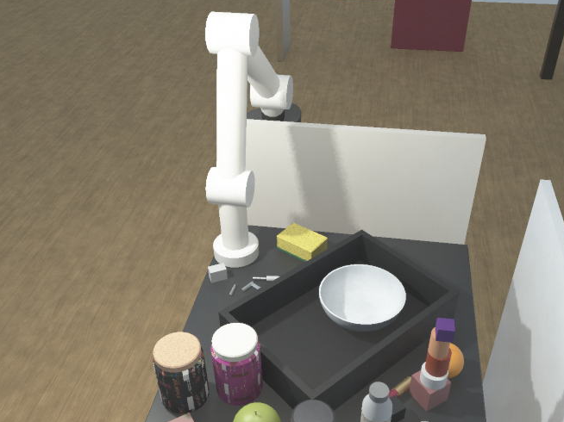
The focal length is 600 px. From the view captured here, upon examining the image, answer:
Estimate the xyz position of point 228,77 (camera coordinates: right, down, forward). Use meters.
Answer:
(-0.101, -0.256, 1.162)

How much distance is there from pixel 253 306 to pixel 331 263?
206mm

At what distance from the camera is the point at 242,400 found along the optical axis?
102.3 cm

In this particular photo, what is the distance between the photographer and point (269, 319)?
1.198 meters

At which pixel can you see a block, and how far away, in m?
(445, 330), 0.925 m

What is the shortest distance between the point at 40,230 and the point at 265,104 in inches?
62.43

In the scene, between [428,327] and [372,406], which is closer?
[372,406]

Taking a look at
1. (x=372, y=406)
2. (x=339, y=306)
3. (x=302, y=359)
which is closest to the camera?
(x=372, y=406)

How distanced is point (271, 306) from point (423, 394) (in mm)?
343

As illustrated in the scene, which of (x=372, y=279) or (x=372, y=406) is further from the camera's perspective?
(x=372, y=279)

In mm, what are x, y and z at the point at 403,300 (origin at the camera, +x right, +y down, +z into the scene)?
(235, 173, 1162)

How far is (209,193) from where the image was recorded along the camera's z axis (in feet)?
4.056

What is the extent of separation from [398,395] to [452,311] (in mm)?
225

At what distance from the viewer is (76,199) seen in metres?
2.756

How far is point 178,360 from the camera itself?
0.963 meters

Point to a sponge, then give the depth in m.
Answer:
(301, 242), 1.335 m

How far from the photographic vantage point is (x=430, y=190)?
142.9cm

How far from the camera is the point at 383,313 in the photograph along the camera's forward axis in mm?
1194

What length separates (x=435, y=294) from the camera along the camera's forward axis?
3.882ft
